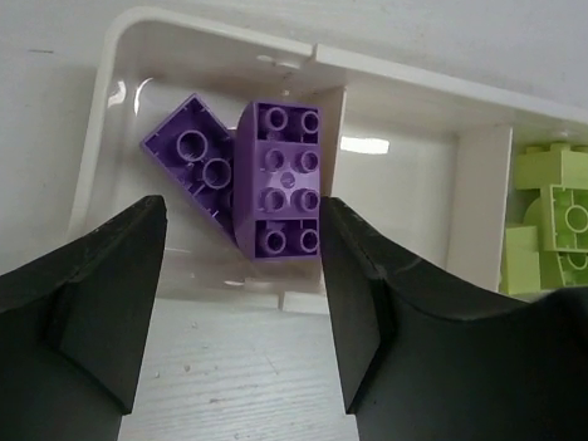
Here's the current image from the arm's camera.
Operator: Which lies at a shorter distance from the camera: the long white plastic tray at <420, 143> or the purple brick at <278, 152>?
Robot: Should be the purple brick.
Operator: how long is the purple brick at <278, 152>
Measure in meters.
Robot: It comes to about 0.060m.
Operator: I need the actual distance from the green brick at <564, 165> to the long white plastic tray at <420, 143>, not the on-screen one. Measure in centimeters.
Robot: Close to 7.0cm.
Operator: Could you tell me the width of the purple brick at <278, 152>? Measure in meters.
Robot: I'd put it at 0.035m.
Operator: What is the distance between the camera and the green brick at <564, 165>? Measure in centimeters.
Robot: Somewhere near 24.3cm.
